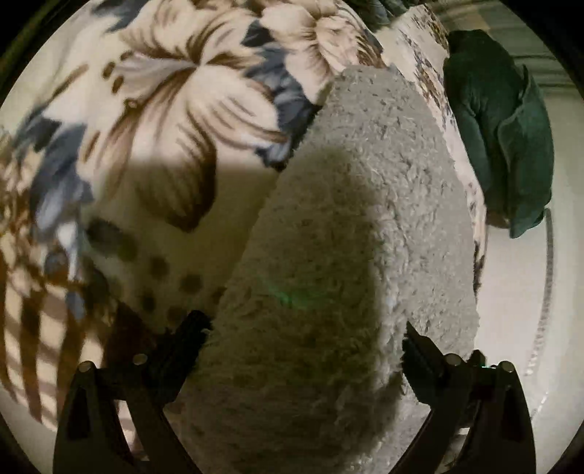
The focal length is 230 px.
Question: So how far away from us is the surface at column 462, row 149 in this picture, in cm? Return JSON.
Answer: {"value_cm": 36.0}

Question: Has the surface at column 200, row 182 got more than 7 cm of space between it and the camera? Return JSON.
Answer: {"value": true}

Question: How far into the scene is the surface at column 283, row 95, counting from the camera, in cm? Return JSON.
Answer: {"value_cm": 13.1}

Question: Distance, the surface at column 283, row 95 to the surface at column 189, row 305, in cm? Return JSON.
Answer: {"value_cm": 14.7}

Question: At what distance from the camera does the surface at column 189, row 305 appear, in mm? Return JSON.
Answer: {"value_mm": 108}

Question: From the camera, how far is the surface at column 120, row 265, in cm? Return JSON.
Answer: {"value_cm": 8.4}

